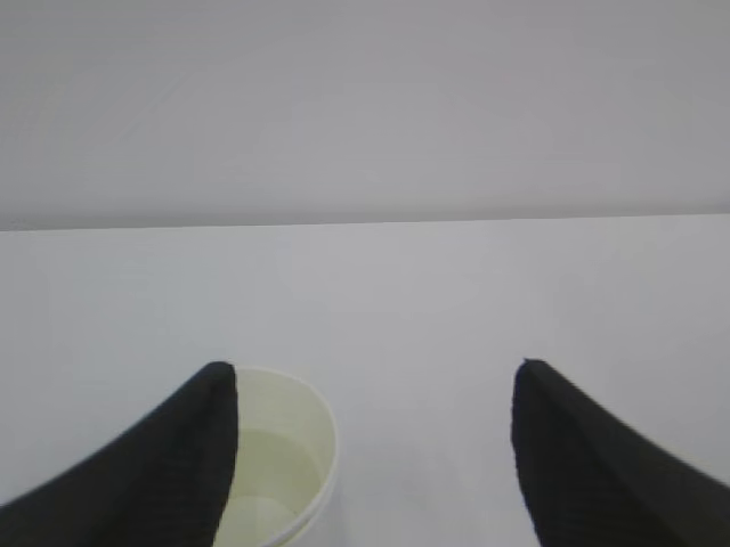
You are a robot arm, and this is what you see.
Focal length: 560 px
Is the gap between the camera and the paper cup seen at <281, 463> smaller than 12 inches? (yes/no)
Yes
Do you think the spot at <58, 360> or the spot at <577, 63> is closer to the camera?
The spot at <58, 360>
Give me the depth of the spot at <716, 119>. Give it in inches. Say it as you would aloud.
Twenty inches
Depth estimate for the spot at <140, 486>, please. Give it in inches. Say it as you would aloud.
Three inches
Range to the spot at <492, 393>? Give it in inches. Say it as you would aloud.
Thirteen inches
